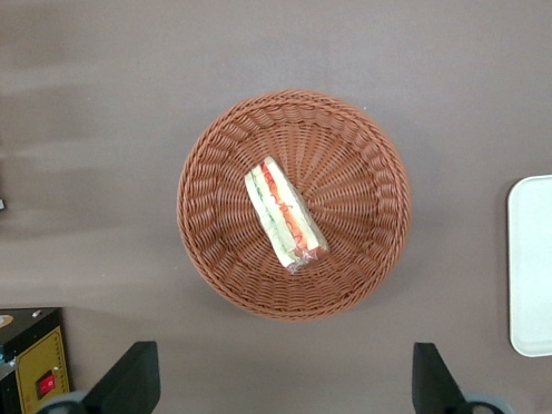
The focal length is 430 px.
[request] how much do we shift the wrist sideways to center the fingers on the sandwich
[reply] 0.029 meters to the left
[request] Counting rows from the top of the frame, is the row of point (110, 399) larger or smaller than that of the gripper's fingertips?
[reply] larger
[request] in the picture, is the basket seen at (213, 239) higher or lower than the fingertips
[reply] higher
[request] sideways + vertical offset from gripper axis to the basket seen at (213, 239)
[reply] 0.130 meters to the left, 0.055 meters down
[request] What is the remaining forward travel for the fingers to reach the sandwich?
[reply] 0.341 meters
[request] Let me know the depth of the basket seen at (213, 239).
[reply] 0.578 meters
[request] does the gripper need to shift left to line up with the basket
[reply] yes
